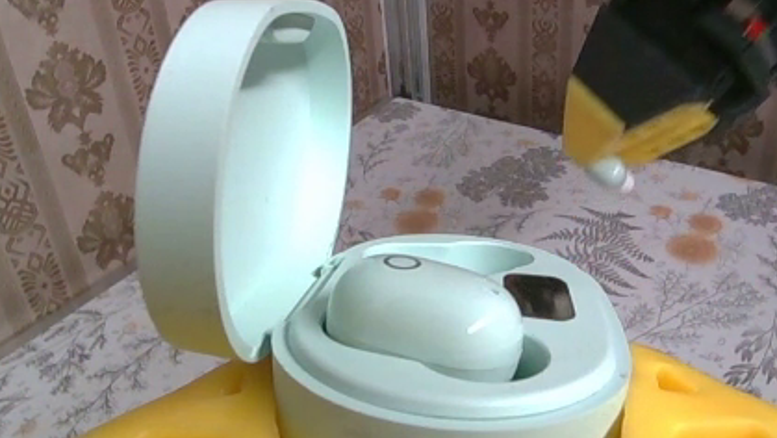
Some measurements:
Question: If a box is put right beside the lid on its right-hand side in the picture, is it horizontally closer to the earbud at <442, 316> than the lid is?
Options: yes | no
Answer: yes

Question: Would pushing the lid away from the earbud at <442, 316> send it rightward in this image?
Options: yes | no
Answer: no

